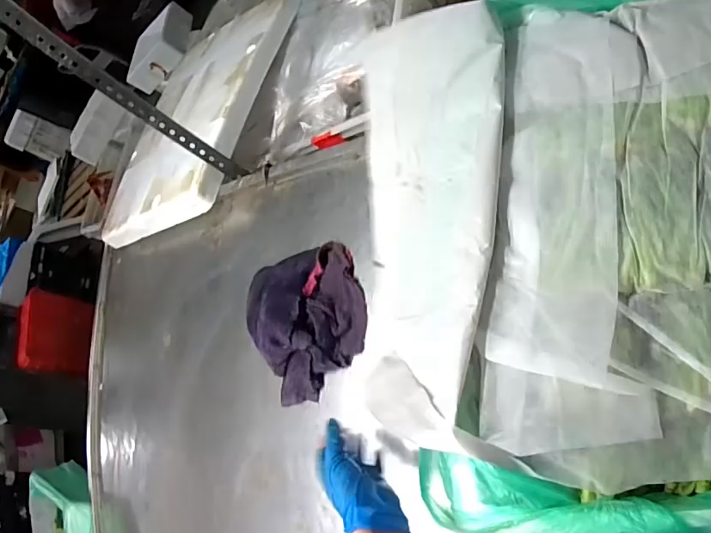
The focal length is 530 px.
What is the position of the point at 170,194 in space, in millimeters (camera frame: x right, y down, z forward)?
(-366, -137, 970)

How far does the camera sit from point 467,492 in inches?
18.04

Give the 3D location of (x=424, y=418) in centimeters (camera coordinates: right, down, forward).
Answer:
(6.0, 14.0, 47.5)

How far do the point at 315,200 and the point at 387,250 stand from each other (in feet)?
0.816

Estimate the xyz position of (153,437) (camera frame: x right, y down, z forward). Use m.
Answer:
(-0.448, 0.327, 1.008)

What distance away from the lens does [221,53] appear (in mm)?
1140

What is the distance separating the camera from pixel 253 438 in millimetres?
800

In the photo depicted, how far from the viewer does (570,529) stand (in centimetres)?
38.7

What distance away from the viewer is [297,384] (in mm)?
734

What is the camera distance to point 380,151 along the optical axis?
62.0cm

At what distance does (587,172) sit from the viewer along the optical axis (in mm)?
450

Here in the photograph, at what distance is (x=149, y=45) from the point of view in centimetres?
253.9

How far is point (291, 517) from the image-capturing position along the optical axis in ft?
2.344
